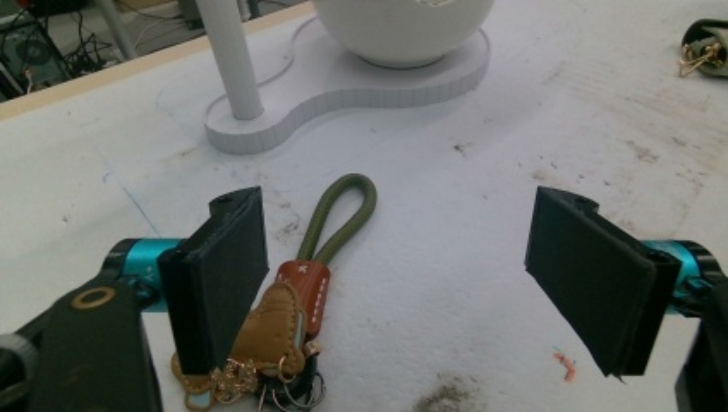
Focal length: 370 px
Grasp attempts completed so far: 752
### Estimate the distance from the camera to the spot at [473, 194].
Roughly 21.2 cm

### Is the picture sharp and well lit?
It's evenly lit and clear enough to make things out, though a little soft and grainy.

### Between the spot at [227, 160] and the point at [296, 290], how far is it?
Roughly 12.2 cm

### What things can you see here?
I see two black gripper fingers, a keychain with a green cord loop, a white bowl-like vessel on a white base with a post, a dark item with gold-coloured metal at the right, and cables in the background.

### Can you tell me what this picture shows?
A robot gripper's two black fingers are open over a scuffed white table, with a keychain with a green cord loop between them and a white rounded vessel on a white base behind it.

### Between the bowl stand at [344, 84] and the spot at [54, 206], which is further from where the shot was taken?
The bowl stand at [344, 84]

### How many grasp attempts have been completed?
752 grasp attempts

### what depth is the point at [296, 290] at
Roughly 14.9 cm

